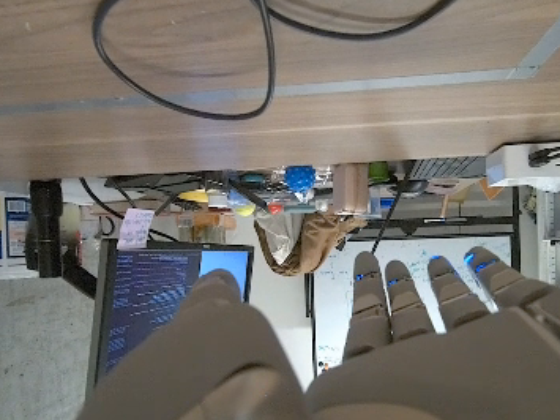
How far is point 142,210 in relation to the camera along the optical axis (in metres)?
0.765

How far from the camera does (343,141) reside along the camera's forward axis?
44.1 centimetres

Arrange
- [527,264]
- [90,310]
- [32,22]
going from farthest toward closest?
[527,264] → [90,310] → [32,22]

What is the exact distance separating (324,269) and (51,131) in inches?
69.59

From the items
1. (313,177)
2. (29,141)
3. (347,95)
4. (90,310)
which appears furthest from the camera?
(90,310)

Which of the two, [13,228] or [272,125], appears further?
[13,228]

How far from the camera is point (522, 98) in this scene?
0.985ft

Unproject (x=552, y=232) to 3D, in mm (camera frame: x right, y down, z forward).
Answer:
(1564, 112, 1753)

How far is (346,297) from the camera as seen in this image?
1.969 m

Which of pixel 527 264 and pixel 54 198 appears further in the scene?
pixel 527 264

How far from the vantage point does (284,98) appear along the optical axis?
320 mm

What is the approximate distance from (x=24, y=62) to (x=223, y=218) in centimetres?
148.2

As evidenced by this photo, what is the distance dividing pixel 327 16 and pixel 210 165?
377 millimetres

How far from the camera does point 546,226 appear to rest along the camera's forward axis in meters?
1.771

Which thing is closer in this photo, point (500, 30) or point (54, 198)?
point (500, 30)

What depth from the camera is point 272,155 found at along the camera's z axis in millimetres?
505

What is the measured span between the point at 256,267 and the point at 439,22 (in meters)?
2.260

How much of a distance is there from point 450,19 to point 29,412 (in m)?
1.592

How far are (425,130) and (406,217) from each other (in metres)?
1.495

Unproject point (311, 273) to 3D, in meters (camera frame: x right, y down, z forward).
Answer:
(0.203, 0.362, 2.110)

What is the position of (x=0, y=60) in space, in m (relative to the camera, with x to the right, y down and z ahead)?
(-0.179, -0.088, 0.282)

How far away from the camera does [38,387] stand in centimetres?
132.4

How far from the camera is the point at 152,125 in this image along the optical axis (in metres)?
0.401
